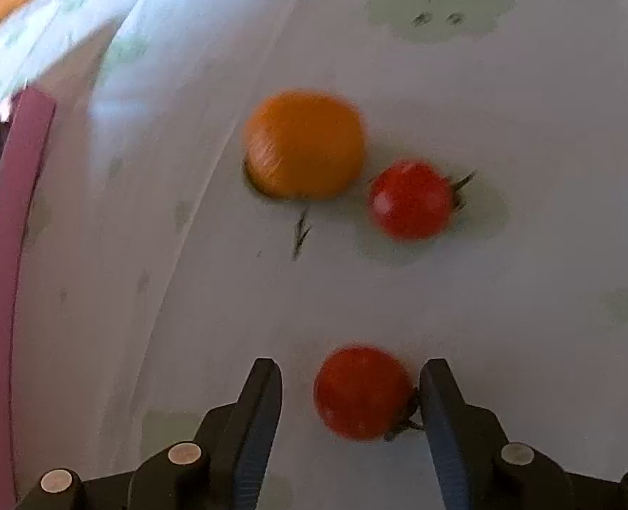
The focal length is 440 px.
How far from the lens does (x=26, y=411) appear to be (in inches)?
7.47

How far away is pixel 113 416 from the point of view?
6.56 inches

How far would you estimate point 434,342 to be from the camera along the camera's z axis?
0.13 meters

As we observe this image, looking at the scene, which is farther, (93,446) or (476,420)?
(93,446)

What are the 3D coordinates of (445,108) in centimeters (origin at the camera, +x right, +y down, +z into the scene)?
(4.9, -5.6, 15.4)

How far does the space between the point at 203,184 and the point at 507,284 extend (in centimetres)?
13.0

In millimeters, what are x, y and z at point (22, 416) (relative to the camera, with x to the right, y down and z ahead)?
(-162, 88, 190)

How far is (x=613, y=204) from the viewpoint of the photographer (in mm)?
119

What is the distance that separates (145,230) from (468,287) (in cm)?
14.1

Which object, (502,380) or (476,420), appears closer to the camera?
(476,420)

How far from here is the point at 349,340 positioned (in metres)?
0.14

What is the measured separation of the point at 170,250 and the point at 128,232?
0.103 ft

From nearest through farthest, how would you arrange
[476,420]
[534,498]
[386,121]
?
[534,498] → [476,420] → [386,121]

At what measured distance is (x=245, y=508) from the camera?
7.5 cm

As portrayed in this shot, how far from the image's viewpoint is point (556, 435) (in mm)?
106

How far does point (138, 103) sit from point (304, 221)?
0.458 ft

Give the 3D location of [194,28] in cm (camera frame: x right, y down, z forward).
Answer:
(-7.4, -13.6, 23.3)

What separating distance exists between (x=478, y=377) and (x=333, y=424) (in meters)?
0.04

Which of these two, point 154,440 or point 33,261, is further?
point 33,261

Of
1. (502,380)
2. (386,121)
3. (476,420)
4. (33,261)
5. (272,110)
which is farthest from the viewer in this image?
(33,261)

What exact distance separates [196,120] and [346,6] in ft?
0.30

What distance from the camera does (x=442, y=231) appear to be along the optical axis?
14.0 centimetres

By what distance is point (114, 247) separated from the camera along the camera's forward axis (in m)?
0.20
